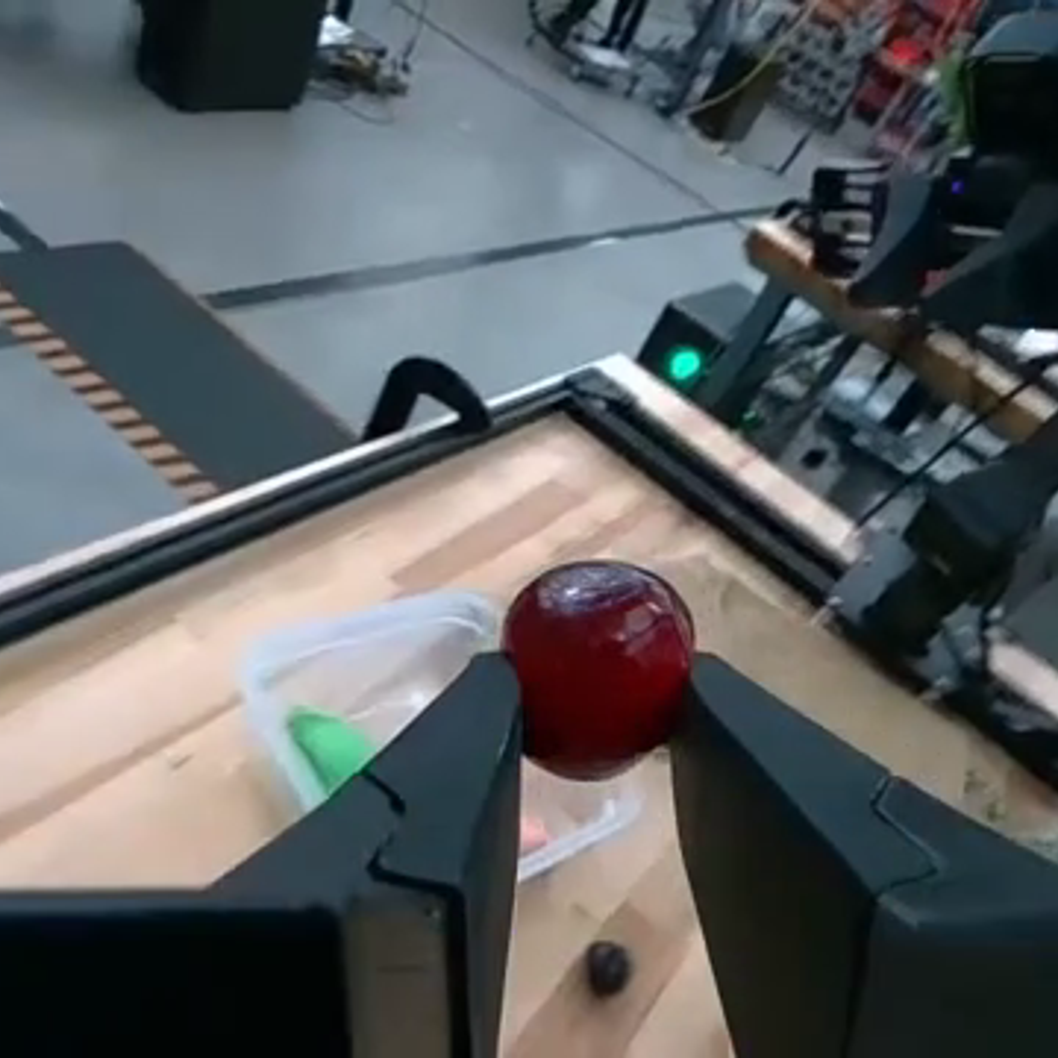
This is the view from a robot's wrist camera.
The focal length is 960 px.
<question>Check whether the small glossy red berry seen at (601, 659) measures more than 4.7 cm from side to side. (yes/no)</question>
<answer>no</answer>
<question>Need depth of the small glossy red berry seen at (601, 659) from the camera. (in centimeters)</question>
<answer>approx. 9.5 cm</answer>
